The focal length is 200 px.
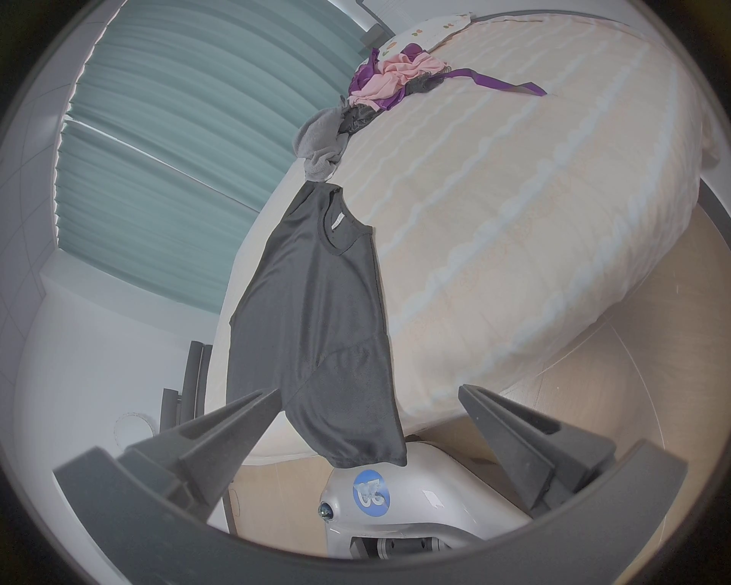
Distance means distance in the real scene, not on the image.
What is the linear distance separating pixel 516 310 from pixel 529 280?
2.3 centimetres

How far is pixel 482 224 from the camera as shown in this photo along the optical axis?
5.60 inches

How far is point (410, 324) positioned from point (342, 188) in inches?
12.14

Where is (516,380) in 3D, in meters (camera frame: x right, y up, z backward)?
(0.123, -0.071, -0.128)

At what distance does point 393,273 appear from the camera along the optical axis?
0.640 feet

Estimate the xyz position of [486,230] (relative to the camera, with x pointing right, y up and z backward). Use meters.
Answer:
(0.097, 0.050, -0.138)

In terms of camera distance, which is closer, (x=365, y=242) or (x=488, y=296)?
(x=488, y=296)

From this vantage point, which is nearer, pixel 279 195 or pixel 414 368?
pixel 414 368

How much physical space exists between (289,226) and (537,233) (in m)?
0.482

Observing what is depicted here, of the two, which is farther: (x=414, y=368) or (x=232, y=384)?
(x=232, y=384)

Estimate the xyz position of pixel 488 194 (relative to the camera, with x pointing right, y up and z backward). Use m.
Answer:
(0.109, 0.086, -0.145)

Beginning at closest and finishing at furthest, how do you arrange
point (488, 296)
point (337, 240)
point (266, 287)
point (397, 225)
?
point (488, 296) → point (397, 225) → point (337, 240) → point (266, 287)

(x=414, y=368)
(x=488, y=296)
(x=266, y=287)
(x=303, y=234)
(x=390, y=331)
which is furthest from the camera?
(x=266, y=287)

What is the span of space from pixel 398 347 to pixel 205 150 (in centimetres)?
194.2

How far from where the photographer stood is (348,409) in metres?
0.182

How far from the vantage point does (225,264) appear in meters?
1.869

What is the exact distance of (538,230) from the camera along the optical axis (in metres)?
0.110

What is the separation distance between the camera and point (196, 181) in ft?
3.909

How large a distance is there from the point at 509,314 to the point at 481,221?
7.9 cm

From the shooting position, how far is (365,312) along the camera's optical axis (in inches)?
7.71

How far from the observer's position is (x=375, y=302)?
0.619ft

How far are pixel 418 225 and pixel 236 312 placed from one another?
27.05 inches

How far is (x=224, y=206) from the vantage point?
1443 mm
